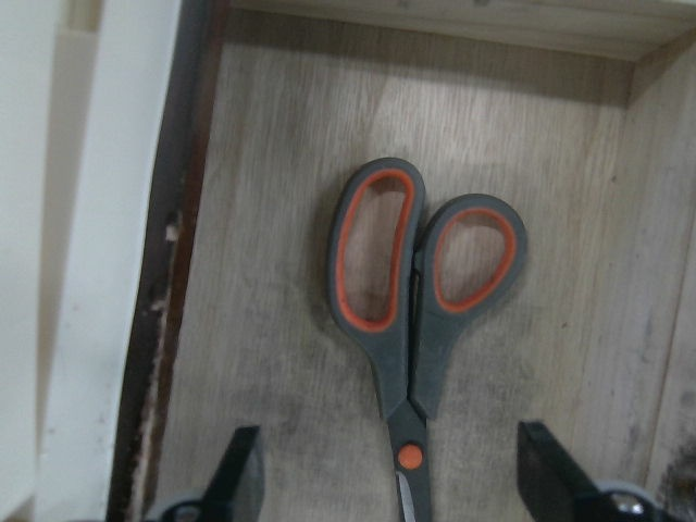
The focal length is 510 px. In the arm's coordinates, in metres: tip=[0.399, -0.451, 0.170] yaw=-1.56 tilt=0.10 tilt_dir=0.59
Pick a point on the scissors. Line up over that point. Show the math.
Scissors: pixel (407, 343)
Where the gripper would land: (387, 403)
Offset right in the picture ~ 0.009 m
Offset up in the picture ~ 0.024 m
Picture right, in the arm's axes = (cos(yaw), sin(yaw)) = (cos(-1.56), sin(-1.56)) = (0.011, -1.000)
Picture up, in the arm's axes = (-sin(yaw), cos(yaw)) = (1.000, 0.011)
Move = offset right * picture right + offset up * picture up = 0.009 * (0.011, -1.000) + 0.024 * (1.000, 0.011) = (0.024, -0.009) m
Goal = tip + move = (0.399, -0.451) + (0.024, -0.009) = (0.423, -0.460) m
Length of the move = sqrt(0.024**2 + (-0.009)**2) = 0.026 m
Already lined up (within 0.02 m)? 0.026 >= 0.02, so no
